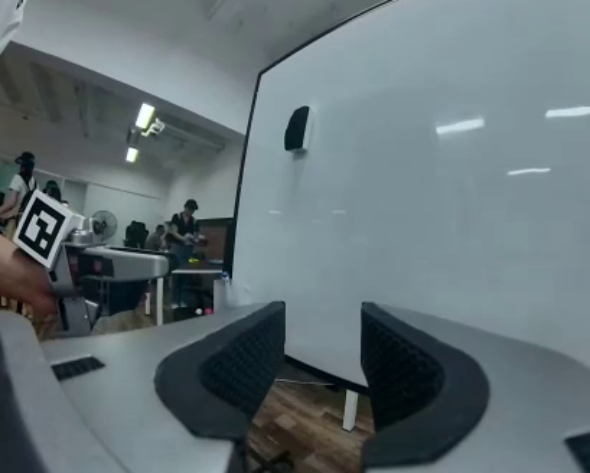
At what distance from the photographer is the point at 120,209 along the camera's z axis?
5115 millimetres

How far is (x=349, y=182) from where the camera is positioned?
1.370 feet

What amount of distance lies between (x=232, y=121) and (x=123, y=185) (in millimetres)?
4990

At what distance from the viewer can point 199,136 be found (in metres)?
3.67

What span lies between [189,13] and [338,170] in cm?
259.6

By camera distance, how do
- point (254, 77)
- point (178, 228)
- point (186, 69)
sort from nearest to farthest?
point (186, 69) → point (254, 77) → point (178, 228)

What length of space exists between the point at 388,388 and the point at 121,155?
22.831 ft

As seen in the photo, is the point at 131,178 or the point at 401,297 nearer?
the point at 401,297

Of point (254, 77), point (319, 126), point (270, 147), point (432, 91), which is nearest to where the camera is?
point (432, 91)

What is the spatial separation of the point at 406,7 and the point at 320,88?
12.35 inches

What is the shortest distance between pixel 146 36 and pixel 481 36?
241.1cm

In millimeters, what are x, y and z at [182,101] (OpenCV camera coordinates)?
(-1052, -1162, 1643)

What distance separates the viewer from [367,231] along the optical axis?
1.274ft

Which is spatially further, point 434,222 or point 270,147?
point 270,147

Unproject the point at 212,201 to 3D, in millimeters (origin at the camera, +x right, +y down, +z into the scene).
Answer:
(-1486, -602, 3821)

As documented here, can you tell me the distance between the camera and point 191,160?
5.00 metres

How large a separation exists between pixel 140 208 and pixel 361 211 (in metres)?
6.73

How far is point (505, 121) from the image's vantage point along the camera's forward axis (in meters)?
0.21

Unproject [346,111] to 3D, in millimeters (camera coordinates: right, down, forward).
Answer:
(113, -279, 428)

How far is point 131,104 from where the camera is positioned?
319.3cm

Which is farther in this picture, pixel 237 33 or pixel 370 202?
pixel 237 33

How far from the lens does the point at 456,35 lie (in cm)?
24.3

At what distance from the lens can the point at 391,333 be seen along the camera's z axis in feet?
0.27
